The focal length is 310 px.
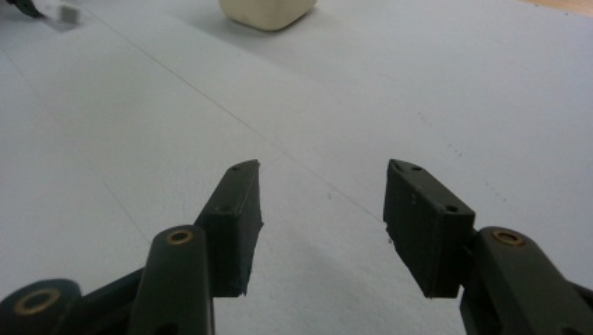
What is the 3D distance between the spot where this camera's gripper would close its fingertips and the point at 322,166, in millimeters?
74

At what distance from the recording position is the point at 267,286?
0.143 meters

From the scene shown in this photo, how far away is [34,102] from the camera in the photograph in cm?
24.4

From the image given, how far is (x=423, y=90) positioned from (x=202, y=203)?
0.175m

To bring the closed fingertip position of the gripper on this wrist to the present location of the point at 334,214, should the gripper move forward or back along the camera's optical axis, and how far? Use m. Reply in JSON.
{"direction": "forward", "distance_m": 0.052}

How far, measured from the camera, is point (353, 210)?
166 mm

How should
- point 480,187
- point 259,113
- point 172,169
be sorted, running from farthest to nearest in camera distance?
point 259,113 → point 172,169 → point 480,187

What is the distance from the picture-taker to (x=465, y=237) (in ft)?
0.235

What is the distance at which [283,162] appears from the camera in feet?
0.622

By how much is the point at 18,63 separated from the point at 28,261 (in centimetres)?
22.6

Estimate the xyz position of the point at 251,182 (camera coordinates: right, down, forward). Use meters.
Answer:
(-0.013, 0.004, 0.088)

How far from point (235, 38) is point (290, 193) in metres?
0.186

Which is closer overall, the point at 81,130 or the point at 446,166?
the point at 446,166

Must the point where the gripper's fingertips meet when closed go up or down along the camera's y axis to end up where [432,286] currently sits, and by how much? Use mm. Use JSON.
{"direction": "down", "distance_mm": 24}

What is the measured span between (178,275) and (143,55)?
0.281 m

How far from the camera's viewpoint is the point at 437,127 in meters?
0.201

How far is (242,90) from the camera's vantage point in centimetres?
23.7

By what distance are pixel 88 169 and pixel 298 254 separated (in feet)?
0.487

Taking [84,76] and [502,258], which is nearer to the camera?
[502,258]

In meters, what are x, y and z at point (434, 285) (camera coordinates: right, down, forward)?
(0.035, 0.030, 0.076)

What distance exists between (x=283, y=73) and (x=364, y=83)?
0.216 feet

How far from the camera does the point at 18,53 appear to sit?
0.962 ft

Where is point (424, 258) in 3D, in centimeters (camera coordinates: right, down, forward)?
(3.3, 2.4, 7.7)

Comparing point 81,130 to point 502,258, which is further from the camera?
point 81,130

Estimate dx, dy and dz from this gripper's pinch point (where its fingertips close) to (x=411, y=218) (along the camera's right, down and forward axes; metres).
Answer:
(0.023, 0.008, -0.029)

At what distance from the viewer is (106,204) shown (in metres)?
0.178

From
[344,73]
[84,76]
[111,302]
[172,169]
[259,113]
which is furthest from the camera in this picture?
[84,76]
